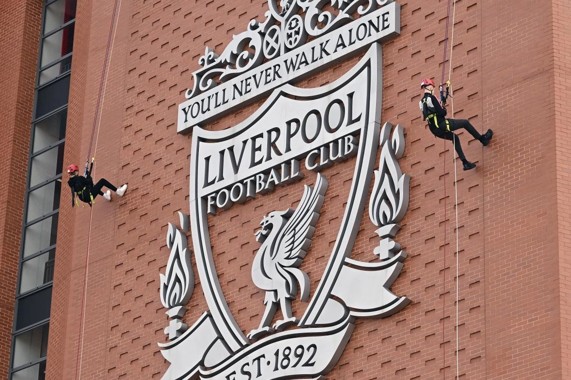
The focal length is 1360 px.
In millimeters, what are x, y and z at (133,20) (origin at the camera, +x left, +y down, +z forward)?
(3957, -4423, 35422)

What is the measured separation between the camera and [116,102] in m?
34.8

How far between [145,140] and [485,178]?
10.6m

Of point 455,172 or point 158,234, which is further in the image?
point 158,234

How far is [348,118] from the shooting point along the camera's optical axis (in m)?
28.3

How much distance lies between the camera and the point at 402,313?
84.8 feet

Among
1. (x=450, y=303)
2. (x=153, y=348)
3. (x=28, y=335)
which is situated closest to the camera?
(x=450, y=303)

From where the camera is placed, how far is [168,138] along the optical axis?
107ft

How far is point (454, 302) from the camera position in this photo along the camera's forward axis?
25141 mm

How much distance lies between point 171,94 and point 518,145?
10771 mm

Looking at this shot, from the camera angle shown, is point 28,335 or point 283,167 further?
point 28,335

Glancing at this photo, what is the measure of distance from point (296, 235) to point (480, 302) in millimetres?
5041

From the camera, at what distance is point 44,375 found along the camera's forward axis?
117 feet

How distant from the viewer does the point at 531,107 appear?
2521 cm

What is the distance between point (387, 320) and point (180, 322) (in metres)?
5.94

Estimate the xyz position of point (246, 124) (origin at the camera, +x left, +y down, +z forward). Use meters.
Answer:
(0.87, -1.47, 30.54)

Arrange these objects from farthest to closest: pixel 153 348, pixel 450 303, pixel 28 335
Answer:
pixel 28 335 > pixel 153 348 > pixel 450 303

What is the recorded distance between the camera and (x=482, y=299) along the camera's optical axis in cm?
2469

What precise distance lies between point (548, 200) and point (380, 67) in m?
5.53

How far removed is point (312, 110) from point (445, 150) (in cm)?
392

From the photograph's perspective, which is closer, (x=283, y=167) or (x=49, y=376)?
(x=283, y=167)

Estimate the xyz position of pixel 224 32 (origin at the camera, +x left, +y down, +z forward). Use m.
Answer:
(1.44, -3.76, 32.41)

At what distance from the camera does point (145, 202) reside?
3267 cm
